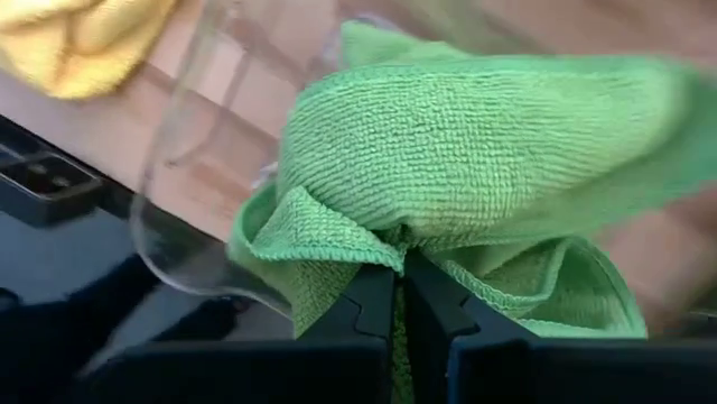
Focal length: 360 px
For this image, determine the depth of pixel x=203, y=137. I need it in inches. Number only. 10.3
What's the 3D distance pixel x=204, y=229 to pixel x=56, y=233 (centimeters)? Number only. 13.0
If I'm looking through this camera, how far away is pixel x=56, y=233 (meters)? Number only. 0.297
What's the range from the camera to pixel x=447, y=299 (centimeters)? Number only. 7.3
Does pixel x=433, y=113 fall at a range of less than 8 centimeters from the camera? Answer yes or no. no
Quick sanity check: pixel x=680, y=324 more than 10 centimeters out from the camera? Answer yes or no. yes
